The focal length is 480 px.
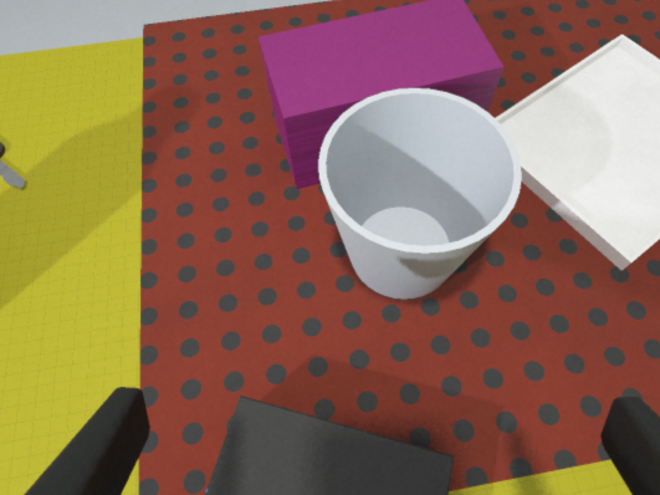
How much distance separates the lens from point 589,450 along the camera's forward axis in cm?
21.6

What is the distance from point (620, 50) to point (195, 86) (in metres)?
0.291

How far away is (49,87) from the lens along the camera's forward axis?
13.28 inches

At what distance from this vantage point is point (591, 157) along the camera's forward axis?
0.288 m

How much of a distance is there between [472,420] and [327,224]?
5.11 inches

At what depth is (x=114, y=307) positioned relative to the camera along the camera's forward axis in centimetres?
26.0

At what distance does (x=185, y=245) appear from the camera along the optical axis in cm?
27.5

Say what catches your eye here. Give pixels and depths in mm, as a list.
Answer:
- block (371, 66): 251 mm
- tray (627, 147): 291 mm
- cup (417, 185): 261 mm

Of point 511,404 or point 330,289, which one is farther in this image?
point 330,289

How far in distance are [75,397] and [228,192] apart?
0.135 meters

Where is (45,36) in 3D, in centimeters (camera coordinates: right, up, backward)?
(-72.8, 53.8, -128.3)

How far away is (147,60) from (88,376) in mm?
220

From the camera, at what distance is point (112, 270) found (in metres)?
0.270

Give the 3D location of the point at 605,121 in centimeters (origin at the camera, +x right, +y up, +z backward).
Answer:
(17.4, 7.9, -30.1)

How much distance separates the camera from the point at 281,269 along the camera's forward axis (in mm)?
266

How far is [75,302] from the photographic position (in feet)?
0.861
